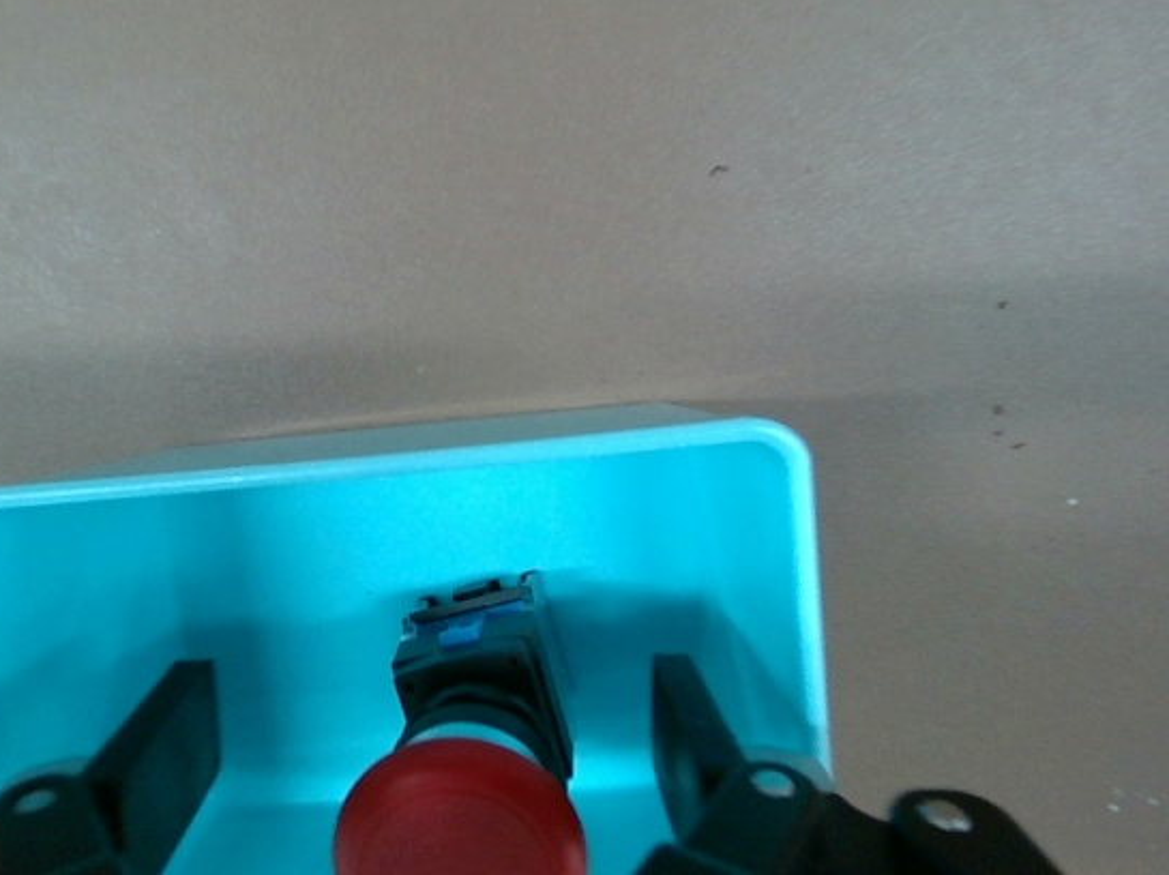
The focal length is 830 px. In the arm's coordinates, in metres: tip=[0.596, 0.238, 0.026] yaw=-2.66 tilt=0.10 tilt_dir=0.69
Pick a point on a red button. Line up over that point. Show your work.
Red button: at (447, 805)
Spot straight below the gripper: (437, 683)
Offset right in the image ≈ 0.009 m
Offset up in the image ≈ 0.003 m
Image right, in the arm's axes = (cos(yaw), sin(yaw)) = (cos(-2.66), sin(-2.66)) = (-0.886, -0.463)
Image up, in the arm's axes = (-sin(yaw), cos(yaw)) = (0.463, -0.886)
Move = offset right * image right + offset up * image up = 0.009 * (-0.886, -0.463) + 0.003 * (0.463, -0.886) = (-0.007, -0.007) m
New position = tip + move = (0.596, 0.238) + (-0.007, -0.007) = (0.589, 0.231) m
Length of the move = sqrt((-0.007)^2 + (-0.007)^2) = 0.010 m
Lined up already (within 0.02 m)? 0.010 < 0.02, so yes
